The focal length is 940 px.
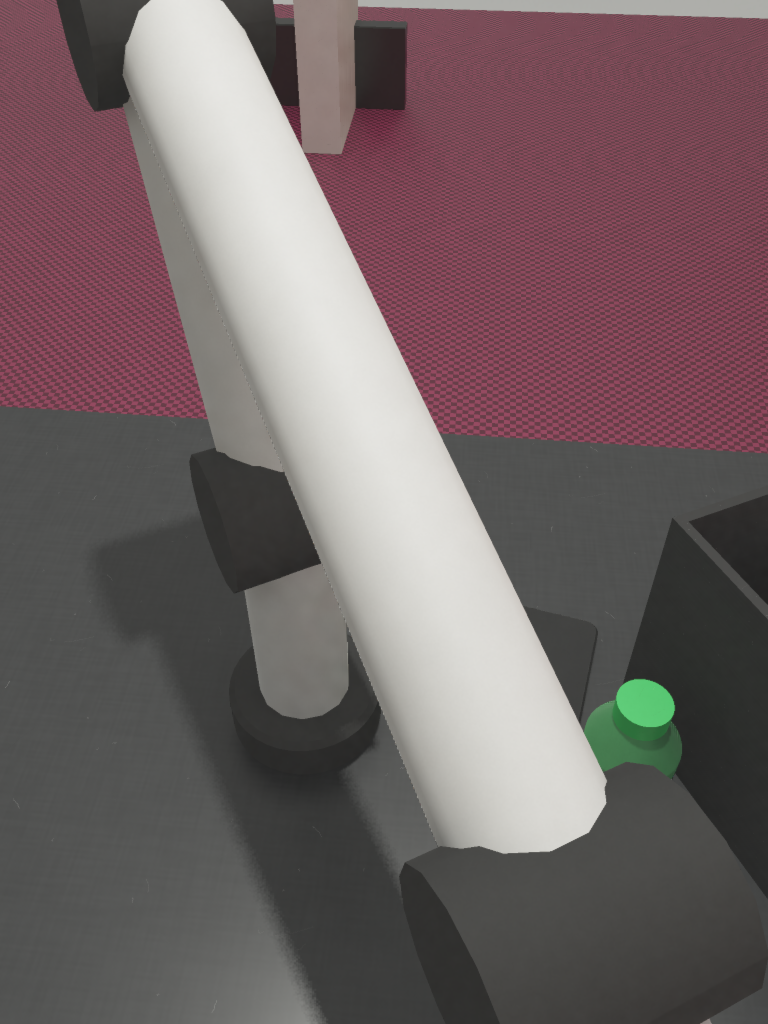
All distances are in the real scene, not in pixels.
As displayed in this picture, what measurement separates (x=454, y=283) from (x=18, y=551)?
207.0 cm

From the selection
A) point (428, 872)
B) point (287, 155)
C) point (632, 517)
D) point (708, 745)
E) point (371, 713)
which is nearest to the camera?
point (428, 872)

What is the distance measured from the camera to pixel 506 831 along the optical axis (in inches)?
10.58

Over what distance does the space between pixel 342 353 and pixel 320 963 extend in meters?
0.354

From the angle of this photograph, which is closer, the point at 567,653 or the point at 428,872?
the point at 428,872

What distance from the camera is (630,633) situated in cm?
67.4

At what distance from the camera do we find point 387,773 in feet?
1.948

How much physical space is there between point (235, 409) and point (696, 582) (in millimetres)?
265

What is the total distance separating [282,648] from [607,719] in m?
0.184

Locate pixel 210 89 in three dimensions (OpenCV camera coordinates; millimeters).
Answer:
(-68, -165, 366)

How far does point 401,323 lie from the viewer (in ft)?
8.154

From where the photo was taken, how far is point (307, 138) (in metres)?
3.210

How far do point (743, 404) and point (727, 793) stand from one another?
1.861 meters

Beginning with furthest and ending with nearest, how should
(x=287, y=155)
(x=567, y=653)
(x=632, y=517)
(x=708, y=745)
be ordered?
(x=632, y=517) > (x=567, y=653) > (x=708, y=745) > (x=287, y=155)

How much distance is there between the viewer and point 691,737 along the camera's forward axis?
563 mm

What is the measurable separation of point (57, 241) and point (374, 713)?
8.497 ft

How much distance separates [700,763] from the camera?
1.844ft

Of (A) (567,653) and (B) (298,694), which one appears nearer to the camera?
(B) (298,694)

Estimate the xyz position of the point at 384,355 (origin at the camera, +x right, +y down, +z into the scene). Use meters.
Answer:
(0.000, -0.055, 0.332)

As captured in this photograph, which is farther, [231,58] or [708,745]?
[708,745]

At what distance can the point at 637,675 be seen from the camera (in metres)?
0.603

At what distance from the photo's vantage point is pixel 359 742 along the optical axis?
59.1 cm

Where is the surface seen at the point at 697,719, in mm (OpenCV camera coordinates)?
(184, 122, 551)
